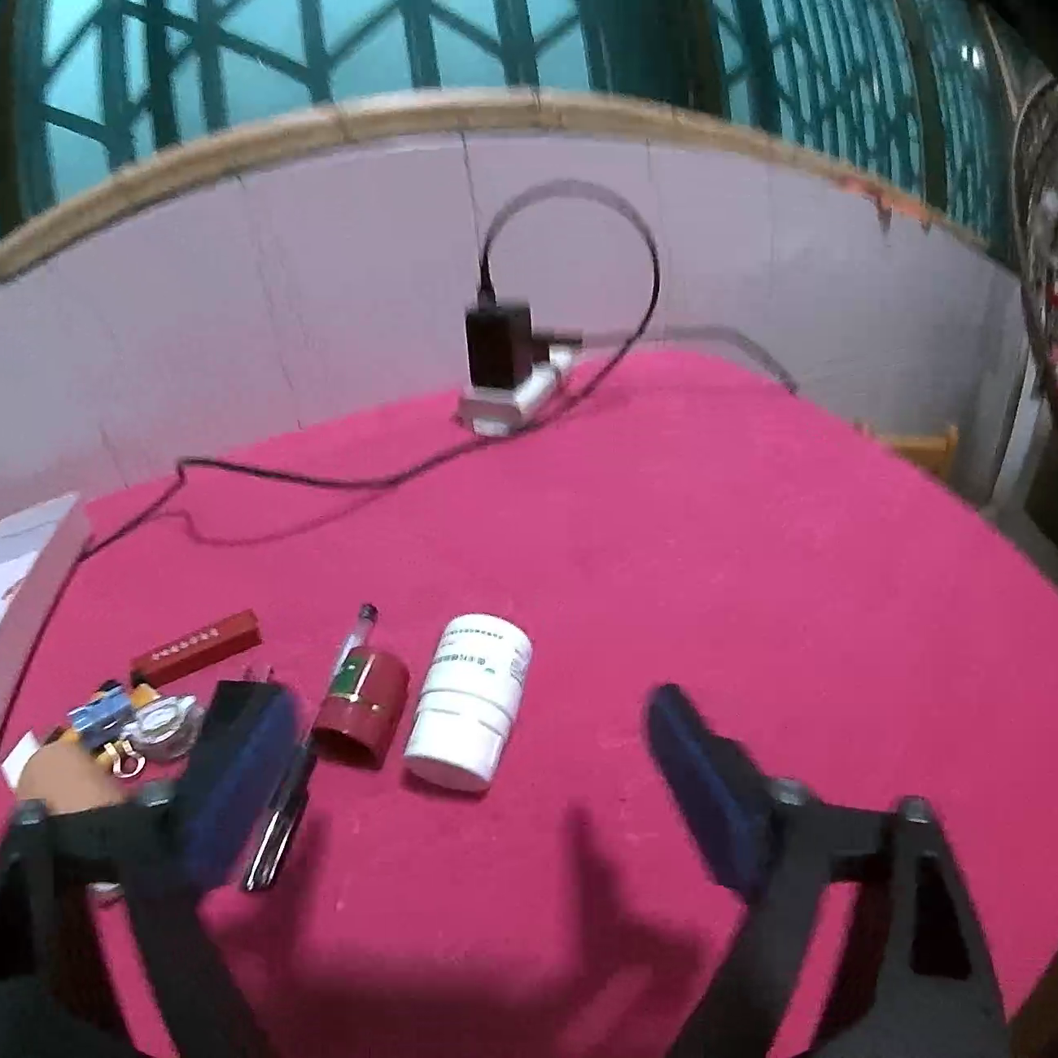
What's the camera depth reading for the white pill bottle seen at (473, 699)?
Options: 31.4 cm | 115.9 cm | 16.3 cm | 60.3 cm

16.3 cm

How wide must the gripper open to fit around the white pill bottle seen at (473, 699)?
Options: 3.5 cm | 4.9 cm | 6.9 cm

3.5 cm

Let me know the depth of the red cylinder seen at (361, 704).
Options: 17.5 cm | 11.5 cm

17.5 cm

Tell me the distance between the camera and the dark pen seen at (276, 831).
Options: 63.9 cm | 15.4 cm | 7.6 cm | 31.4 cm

15.4 cm

